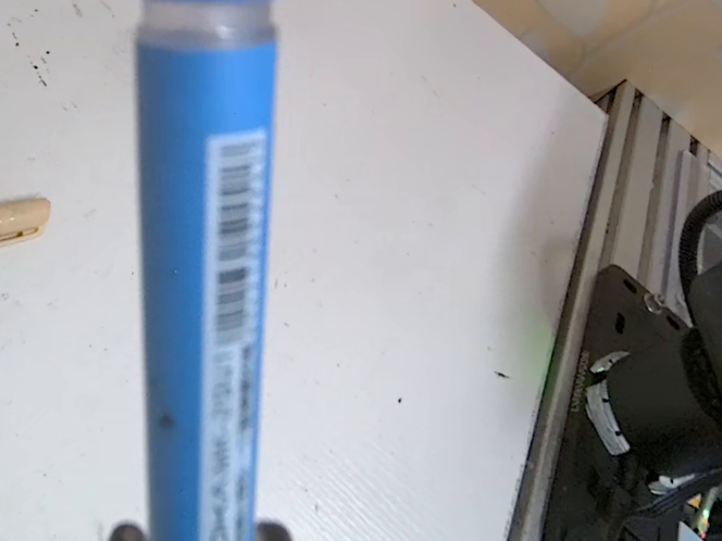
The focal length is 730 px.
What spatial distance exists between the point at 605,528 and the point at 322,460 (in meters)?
0.155

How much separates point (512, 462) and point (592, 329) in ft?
0.360

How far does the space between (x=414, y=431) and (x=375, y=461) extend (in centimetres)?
3.0

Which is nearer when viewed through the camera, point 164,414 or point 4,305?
point 164,414

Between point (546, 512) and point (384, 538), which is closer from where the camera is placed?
point (384, 538)

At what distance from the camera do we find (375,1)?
0.529m

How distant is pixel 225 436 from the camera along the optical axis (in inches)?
2.71

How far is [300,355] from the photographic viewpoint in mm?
371

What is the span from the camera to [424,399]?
0.405 m

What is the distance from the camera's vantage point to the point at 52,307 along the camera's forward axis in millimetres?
305

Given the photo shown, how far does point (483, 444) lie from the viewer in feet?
1.362

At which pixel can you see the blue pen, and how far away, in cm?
[202,236], 5.9 cm

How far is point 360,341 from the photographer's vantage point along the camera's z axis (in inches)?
15.61

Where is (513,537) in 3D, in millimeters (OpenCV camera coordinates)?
(67, 118, 404)

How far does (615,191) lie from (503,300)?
169 mm

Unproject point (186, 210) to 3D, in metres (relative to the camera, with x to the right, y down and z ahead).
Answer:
(-0.014, -0.005, 0.058)

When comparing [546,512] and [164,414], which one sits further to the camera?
[546,512]

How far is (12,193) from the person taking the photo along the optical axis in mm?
313
